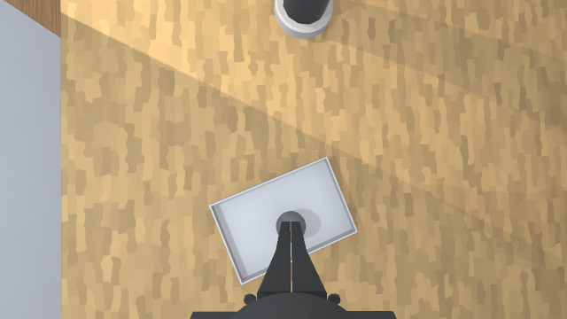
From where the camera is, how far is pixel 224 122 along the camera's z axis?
0.375 meters

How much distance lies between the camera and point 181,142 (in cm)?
36.8

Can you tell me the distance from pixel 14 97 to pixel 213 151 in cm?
45.4

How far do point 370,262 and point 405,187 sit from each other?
131 mm

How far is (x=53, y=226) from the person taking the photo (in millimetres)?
569

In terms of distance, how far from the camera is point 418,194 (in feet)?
1.310

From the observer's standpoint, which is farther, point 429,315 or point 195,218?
point 429,315

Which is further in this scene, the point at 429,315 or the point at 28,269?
the point at 28,269

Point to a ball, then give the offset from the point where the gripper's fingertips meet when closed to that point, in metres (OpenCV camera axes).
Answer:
[291,217], offset (0.005, 0.031, 0.156)

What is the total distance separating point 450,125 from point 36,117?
81.9 centimetres

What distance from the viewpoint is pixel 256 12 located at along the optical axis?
387mm

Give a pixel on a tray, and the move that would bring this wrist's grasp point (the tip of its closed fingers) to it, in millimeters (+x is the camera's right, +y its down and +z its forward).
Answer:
(274, 198), offset (-19, 10, 191)

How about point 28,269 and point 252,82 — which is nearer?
point 252,82

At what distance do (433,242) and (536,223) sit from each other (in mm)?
186

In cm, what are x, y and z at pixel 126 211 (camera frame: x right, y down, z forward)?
(-22.6, 7.5, 35.7)

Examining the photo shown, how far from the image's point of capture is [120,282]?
0.352 meters

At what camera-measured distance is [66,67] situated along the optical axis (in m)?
0.358

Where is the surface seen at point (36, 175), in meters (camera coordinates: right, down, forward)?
(-0.528, 0.033, 0.531)

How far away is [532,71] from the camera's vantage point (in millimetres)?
428
